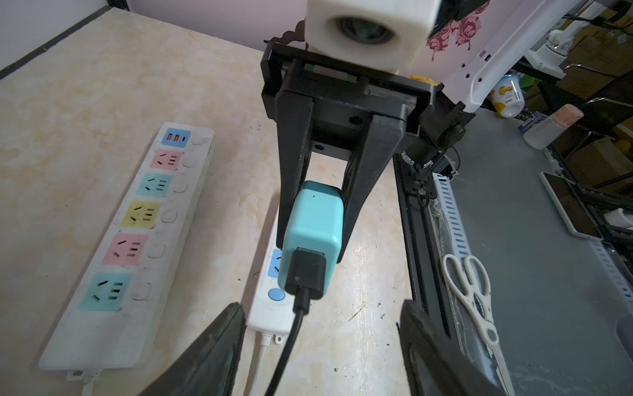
**If a ripple spread out evenly in all directions from the camera, which object would it pass second, the power strip at <104, 334> or the teal plug at <315, 221>?**
the power strip

**Which side of the power strip at <104, 334> do I put my fingers on to slide it closer to the gripper, left or right, in the camera view?**
left

**Is less or more of the power strip at <104, 334> found on the photo's right half than on its left half?**
less

**Which is nearer to bumping into the bottom border of the picture: the teal plug at <315, 221> or the power strip at <104, 334>?**
the power strip

